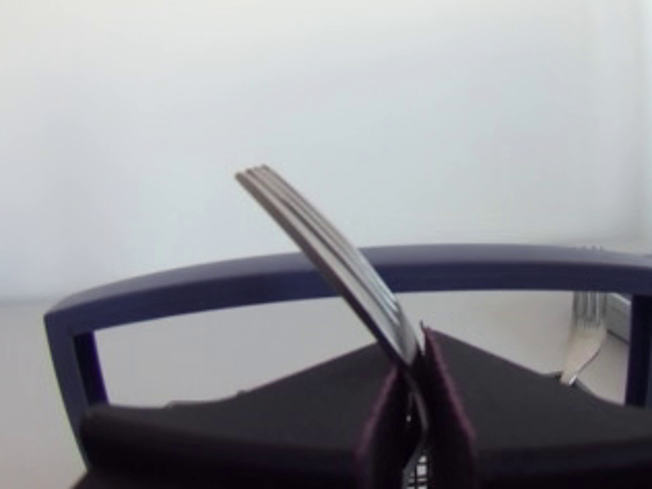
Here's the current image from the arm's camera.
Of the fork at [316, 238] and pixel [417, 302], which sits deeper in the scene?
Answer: Pixel [417, 302]
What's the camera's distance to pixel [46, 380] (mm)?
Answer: 470 millimeters
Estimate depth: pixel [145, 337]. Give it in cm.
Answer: 57.9 centimeters
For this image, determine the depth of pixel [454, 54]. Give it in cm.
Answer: 69.9 centimeters
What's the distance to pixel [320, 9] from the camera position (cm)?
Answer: 65.9 centimeters
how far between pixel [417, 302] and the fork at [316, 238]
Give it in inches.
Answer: 22.0 inches
